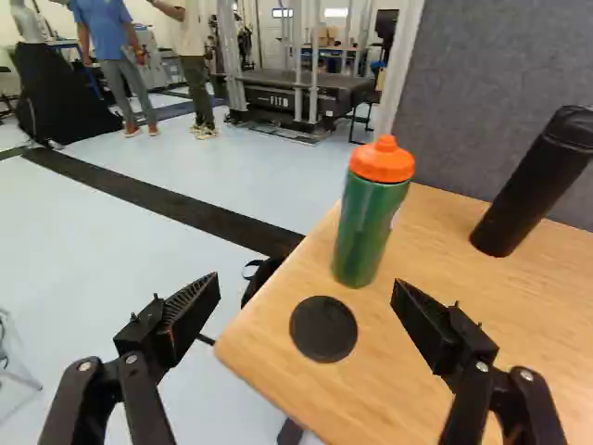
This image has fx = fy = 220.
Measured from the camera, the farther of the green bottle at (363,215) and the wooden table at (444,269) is the wooden table.
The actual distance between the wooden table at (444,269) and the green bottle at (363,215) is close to 22.9cm.
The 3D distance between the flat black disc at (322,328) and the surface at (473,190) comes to 55.0cm.
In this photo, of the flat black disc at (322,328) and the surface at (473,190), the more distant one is the surface at (473,190).
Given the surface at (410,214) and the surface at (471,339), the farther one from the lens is the surface at (410,214).
